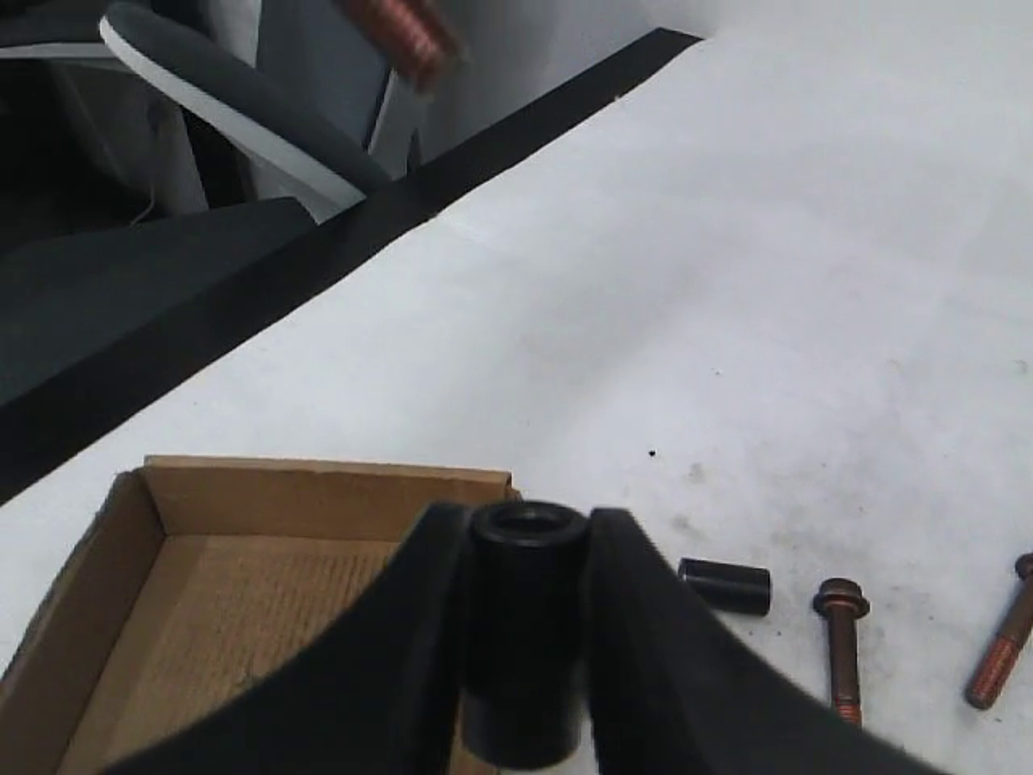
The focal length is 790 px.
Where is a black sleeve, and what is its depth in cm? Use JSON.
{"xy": [525, 648], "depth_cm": 10.6}
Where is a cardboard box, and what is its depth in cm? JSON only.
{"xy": [244, 502], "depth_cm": 31.7}
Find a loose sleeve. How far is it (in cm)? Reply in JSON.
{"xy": [725, 583], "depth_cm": 30.1}
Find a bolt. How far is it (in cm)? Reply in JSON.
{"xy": [840, 638], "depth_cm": 28.6}
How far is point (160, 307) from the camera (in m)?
0.86
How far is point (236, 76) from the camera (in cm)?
46.1
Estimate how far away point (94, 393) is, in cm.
40.0
